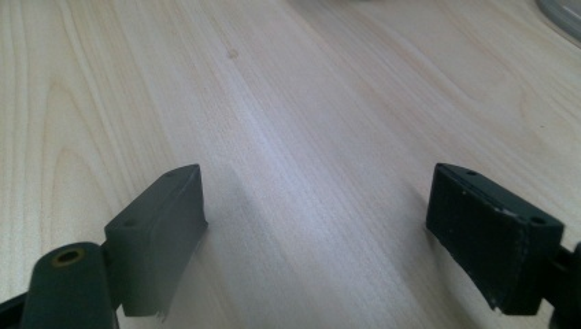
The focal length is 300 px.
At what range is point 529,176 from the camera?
11.2cm

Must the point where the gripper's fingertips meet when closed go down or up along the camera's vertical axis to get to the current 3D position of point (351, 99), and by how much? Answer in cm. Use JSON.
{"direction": "up", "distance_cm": 3.7}

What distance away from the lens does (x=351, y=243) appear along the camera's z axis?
0.099 meters

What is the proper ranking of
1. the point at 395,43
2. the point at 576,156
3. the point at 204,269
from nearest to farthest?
the point at 204,269
the point at 576,156
the point at 395,43

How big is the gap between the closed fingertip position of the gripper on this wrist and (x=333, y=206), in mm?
11

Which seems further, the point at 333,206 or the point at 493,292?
the point at 333,206

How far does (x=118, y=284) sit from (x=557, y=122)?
167 millimetres

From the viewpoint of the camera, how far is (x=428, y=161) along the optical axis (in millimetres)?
115

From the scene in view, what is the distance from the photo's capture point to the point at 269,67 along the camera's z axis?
140mm

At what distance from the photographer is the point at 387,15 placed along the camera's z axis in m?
0.158

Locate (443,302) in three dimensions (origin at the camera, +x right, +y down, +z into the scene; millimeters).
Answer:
(47, 42, 91)

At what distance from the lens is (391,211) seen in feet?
0.344

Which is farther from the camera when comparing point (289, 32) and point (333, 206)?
point (289, 32)

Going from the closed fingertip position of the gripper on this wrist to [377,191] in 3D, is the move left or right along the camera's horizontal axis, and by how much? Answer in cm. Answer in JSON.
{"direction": "right", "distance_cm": 2.3}

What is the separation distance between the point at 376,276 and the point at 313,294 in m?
0.021

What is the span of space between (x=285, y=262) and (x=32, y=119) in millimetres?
123

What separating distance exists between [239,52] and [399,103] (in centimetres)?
7.9

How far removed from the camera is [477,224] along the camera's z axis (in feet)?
0.236

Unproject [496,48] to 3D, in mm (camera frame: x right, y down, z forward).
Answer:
(102, -58, 146)

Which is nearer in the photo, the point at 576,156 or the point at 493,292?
the point at 493,292

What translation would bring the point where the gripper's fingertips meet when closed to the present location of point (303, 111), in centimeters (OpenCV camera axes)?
(-0.3, -3.1, 1.4)

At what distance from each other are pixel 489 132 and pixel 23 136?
0.192 metres

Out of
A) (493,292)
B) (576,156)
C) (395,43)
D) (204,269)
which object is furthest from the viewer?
(395,43)

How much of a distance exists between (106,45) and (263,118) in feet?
0.308

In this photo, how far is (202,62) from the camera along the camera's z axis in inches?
5.58

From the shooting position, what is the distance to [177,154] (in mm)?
117

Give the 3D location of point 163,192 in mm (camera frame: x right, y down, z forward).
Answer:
(-31, 7, 73)
